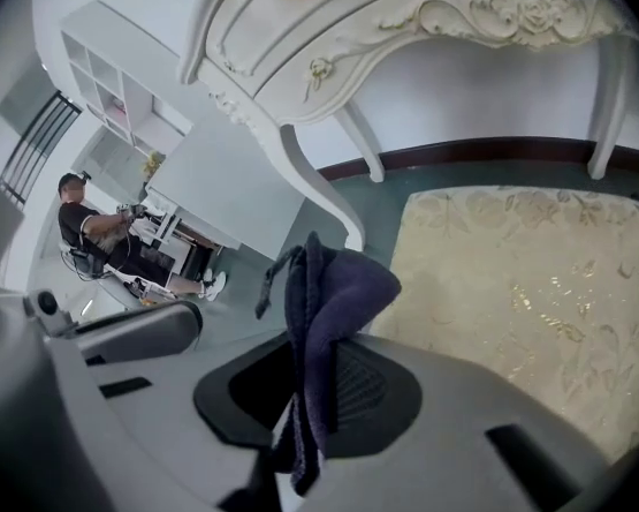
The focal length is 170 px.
The depth of the spot at pixel (x=434, y=293) is 129 mm.
The camera's distance to the spot at pixel (x=306, y=228) comes out to 955 mm.
The camera is separated from the spot at pixel (x=179, y=136) by 940 mm.
Measured from the camera, the spot at pixel (x=459, y=183) is 536 mm away.
The z-distance from the camera to the spot at pixel (x=242, y=321) is 1009 mm.
From the viewpoint of this photo, the spot at pixel (x=191, y=145) is 572 mm away.
The spot at pixel (x=319, y=141) appears at a camera distance of 767 mm.
